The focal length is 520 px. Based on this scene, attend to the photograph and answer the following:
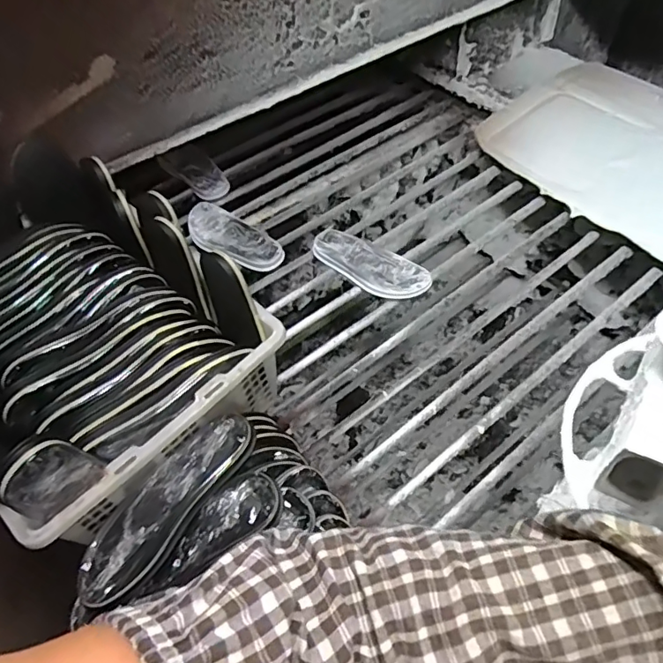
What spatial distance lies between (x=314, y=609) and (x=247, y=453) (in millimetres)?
331

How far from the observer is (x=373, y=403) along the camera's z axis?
816mm

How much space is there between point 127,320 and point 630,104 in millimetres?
1144

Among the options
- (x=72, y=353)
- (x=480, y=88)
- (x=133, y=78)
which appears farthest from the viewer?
(x=480, y=88)

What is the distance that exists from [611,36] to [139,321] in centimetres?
170.0

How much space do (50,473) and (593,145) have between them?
3.724 ft

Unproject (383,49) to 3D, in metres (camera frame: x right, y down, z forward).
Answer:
(0.107, -0.583, 1.080)

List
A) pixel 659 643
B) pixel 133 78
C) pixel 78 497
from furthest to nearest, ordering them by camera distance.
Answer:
pixel 133 78, pixel 78 497, pixel 659 643

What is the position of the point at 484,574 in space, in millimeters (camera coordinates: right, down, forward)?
(80, 127, 273)

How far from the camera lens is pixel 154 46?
826mm

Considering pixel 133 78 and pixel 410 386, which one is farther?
pixel 410 386

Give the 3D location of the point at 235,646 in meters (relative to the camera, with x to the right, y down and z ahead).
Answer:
(-0.042, 0.137, 0.227)

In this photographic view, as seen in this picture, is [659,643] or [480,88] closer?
[659,643]

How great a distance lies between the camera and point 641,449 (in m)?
0.35

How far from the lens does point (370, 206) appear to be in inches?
49.64

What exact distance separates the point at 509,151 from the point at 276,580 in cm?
105.5

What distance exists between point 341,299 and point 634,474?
618 mm

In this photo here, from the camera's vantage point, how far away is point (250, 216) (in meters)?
1.13

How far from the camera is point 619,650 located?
0.819 feet

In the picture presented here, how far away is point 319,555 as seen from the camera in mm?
288

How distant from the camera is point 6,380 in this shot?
586mm

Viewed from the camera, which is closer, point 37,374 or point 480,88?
point 37,374

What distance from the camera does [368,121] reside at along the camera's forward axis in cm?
134.9
